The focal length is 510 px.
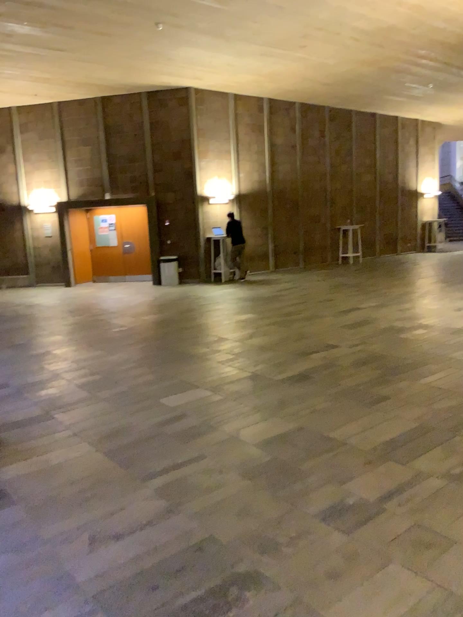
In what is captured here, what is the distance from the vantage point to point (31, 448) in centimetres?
343

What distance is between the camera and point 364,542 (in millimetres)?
2268

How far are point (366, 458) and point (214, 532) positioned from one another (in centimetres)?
111

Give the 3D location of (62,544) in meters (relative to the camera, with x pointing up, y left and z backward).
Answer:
(-1.11, 0.77, -2.34)

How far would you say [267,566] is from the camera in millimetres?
2135

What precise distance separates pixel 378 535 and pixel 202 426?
1.60 meters

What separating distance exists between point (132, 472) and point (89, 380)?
6.65ft

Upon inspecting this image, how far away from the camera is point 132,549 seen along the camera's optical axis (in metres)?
2.29

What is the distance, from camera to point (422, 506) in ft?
8.23

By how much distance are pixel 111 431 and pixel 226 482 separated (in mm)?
1152

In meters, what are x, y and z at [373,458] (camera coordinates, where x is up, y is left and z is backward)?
(-0.92, -0.85, -3.04)

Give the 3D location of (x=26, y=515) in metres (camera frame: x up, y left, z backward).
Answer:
(-1.08, 1.03, -2.60)

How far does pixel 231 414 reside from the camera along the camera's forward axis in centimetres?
386

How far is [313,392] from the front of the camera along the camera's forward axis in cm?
424

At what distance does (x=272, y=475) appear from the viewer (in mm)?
2906

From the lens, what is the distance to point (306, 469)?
2.94 meters
